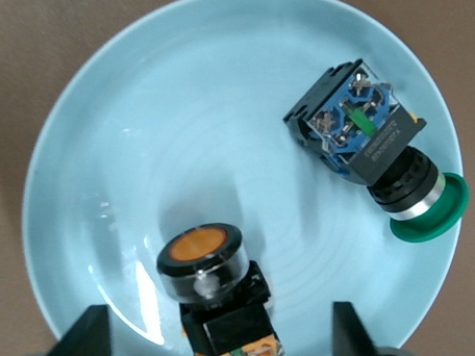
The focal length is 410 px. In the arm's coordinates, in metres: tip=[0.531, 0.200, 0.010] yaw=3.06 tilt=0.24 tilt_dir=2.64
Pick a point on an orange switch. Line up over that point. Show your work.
Orange switch: pixel (220, 307)
Going straight down, the gripper lands at: (223, 314)
Offset right in the image ~ -0.002 m
Offset up in the image ~ 0.006 m
Image right, in the arm's axes = (cos(yaw), sin(yaw)) = (cos(3.06), sin(3.06)) = (-0.997, 0.082)
Image up, in the arm's axes = (-sin(yaw), cos(yaw)) = (-0.082, -0.997)
Move = offset right * image right + offset up * image up = -0.002 * (-0.997, 0.082) + 0.006 * (-0.082, -0.997) = (0.002, -0.006) m
New position = tip + move = (0.531, 0.200) + (0.002, -0.006) = (0.533, 0.194) m
Length of the move = sqrt(0.002**2 + (-0.006)**2) = 0.006 m
Already lined up (within 0.02 m)? 0.006 < 0.02, so yes
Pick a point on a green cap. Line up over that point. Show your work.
Green cap: pixel (433, 212)
Going straight down, the gripper lands at: (223, 314)
Offset right in the image ~ 0.090 m
Offset up in the image ~ 0.036 m
Image right, in the arm's axes = (cos(yaw), sin(yaw)) = (cos(3.06), sin(3.06)) = (-0.997, 0.082)
Image up, in the arm's axes = (-sin(yaw), cos(yaw)) = (-0.082, -0.997)
Move = offset right * image right + offset up * image up = 0.090 * (-0.997, 0.082) + 0.036 * (-0.082, -0.997) = (-0.093, -0.029) m
New position = tip + move = (0.531, 0.200) + (-0.093, -0.029) = (0.438, 0.171) m
Length of the move = sqrt((-0.093)**2 + (-0.029)**2) = 0.097 m
Already lined up (within 0.02 m)? 0.097 >= 0.02, so no
